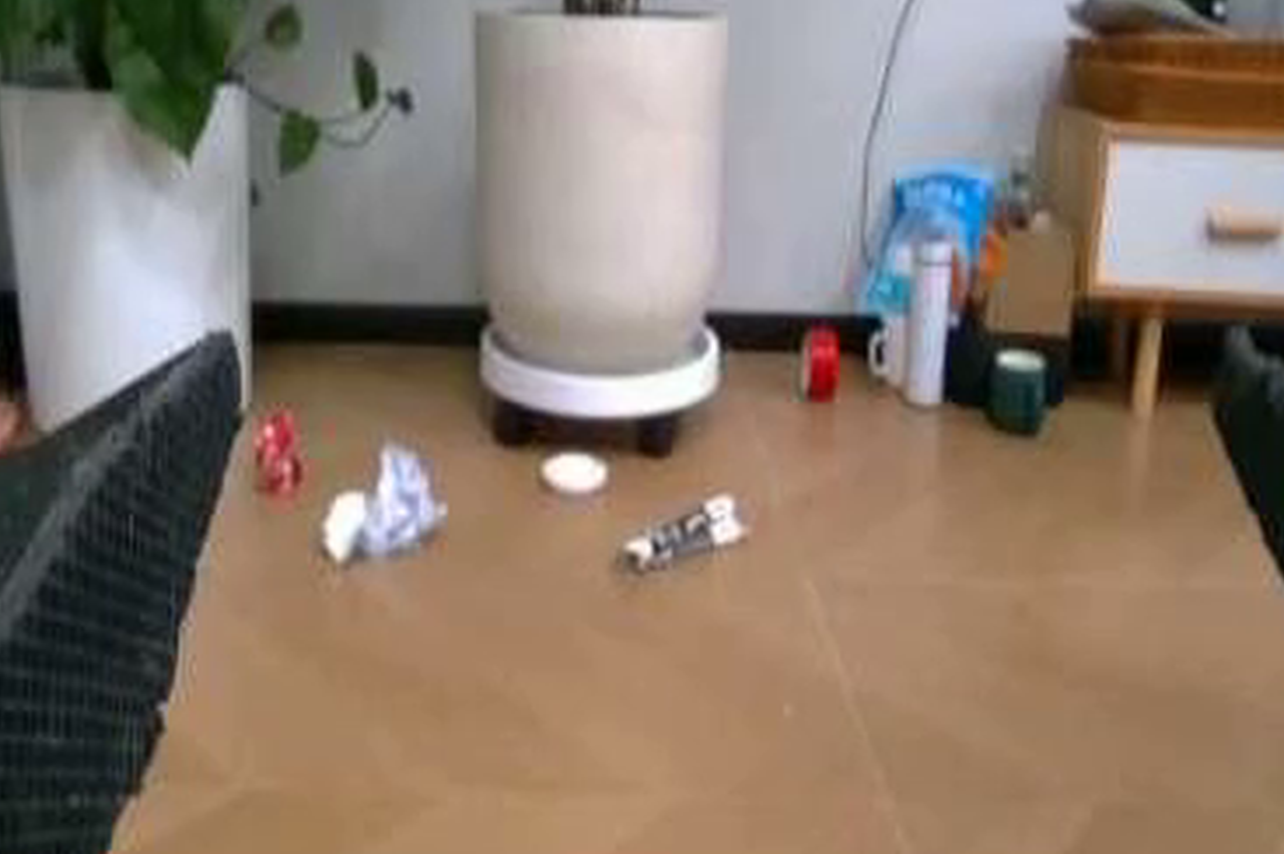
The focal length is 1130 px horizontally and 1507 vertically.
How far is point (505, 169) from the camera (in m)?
1.702
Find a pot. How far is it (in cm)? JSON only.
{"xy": [596, 110], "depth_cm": 161.6}
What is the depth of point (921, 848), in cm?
99.9
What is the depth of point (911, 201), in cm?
210.7
